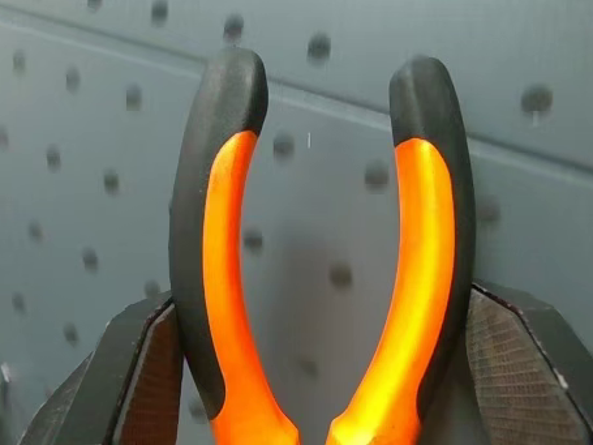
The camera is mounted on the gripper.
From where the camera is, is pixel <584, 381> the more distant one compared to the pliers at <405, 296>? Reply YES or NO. NO.
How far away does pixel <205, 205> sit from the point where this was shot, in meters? I'd estimate 0.084 meters.
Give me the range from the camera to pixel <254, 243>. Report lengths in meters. Depth: 0.125 meters.
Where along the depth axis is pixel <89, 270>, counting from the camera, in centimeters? Somewhere near 14.3 centimeters.
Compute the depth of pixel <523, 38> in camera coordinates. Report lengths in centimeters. Estimated at 10.4 centimeters.
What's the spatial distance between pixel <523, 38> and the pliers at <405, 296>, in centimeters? About 5.7 centimeters apart.
